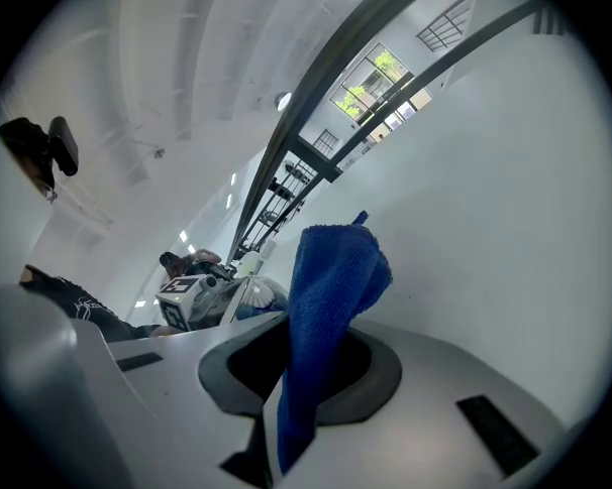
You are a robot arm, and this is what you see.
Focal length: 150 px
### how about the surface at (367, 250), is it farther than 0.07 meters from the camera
yes

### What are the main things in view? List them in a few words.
Cloth, gripper, people, dark beams, window, ceiling lights

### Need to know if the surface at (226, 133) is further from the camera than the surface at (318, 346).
yes

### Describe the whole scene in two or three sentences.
A tilted fisheye view from a gripper shows a blue cloth sticking up from a dark opening in the grey gripper body. Behind it is a bright indoor space with a white ceiling, a large plain white surface and dark beams. People in dark clothing and some equipment can be seen towards the left.

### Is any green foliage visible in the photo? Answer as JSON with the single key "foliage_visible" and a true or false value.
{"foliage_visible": true}

